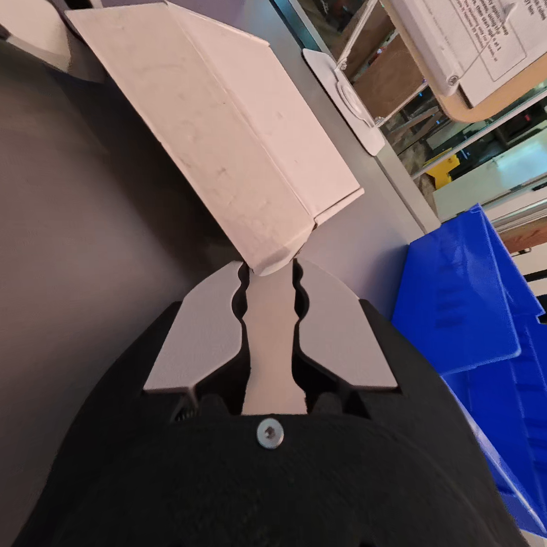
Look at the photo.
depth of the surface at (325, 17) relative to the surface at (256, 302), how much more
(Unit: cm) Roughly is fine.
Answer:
402 cm
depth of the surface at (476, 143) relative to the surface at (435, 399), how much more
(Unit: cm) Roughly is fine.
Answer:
455 cm
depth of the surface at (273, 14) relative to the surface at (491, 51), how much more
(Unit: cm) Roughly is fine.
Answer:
8 cm
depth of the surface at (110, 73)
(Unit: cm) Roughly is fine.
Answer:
11 cm
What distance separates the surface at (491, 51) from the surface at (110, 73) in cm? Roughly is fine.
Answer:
47 cm
